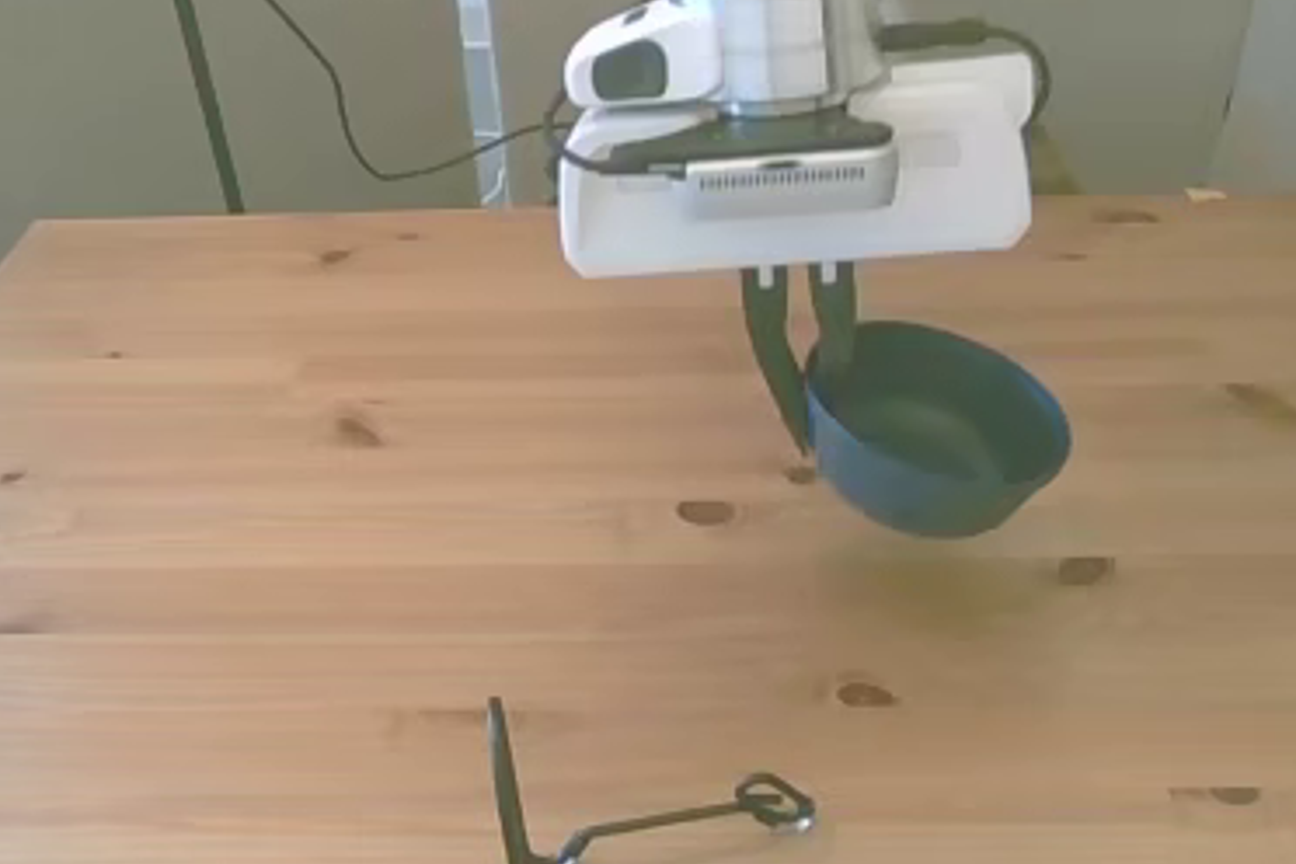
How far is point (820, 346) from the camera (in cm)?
61.0
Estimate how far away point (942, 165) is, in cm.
56.4
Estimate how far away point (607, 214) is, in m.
0.59
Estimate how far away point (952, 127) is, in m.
0.56
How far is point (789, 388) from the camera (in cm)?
62.0
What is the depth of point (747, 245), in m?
0.59
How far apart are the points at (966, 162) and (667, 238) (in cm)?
12.9
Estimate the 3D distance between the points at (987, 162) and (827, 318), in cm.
9.8
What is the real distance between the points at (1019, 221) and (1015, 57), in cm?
6.7
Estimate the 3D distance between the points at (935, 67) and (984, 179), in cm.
5.0
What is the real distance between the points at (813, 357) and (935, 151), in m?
0.11
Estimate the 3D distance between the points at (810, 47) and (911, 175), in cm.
7.7
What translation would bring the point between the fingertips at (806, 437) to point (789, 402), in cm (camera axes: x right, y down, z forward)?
-1.0, -1.8, -1.9
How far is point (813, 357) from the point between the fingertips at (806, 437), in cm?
4.8
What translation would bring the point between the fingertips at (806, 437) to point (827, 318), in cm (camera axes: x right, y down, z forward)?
0.5, -5.6, -3.8
